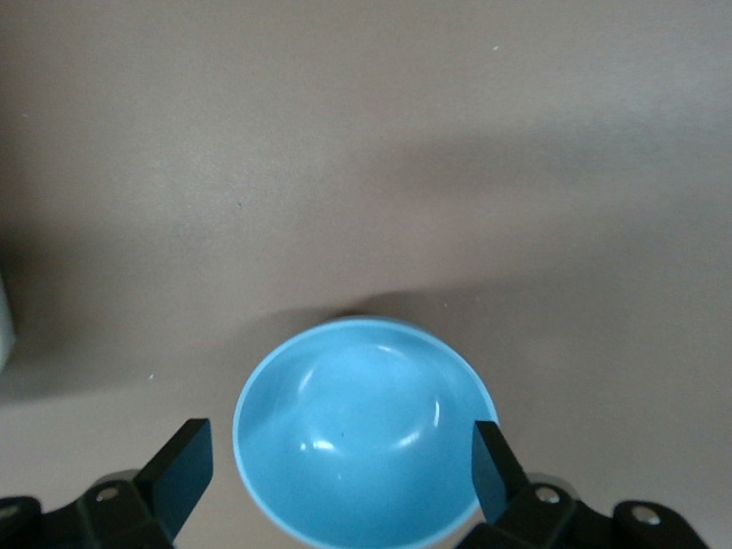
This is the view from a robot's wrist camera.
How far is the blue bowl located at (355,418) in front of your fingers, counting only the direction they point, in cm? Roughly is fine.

9 centimetres.

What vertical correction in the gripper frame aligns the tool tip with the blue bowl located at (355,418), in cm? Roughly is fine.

3 centimetres down.

